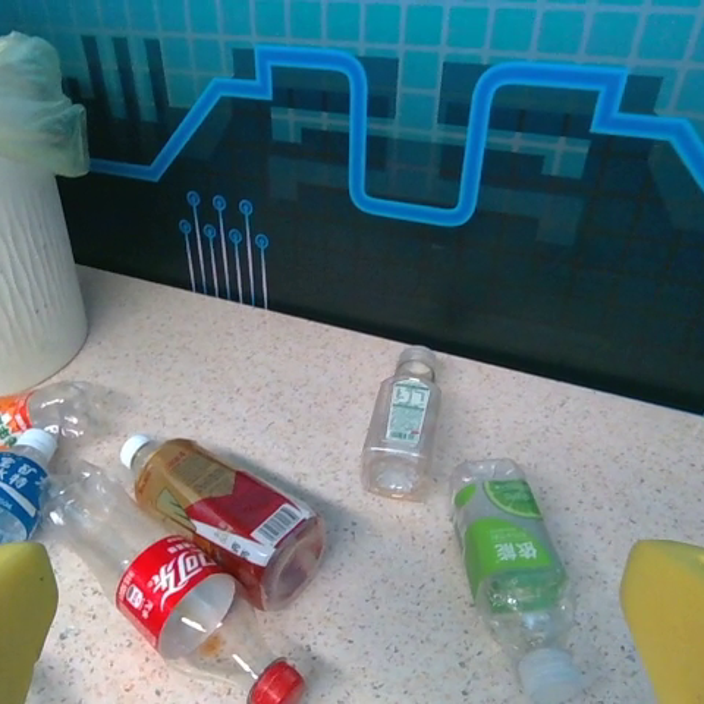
- remaining fingertip advance to the bottle at x=517, y=572 (cm)? No need to be exact.
- about 20 cm
- What two moves in the plane normal to the approach direction would put the TCP in line with the bottle at x=517, y=572 (cm)? No need to be exact.
- 12 cm to the right, then 21 cm down
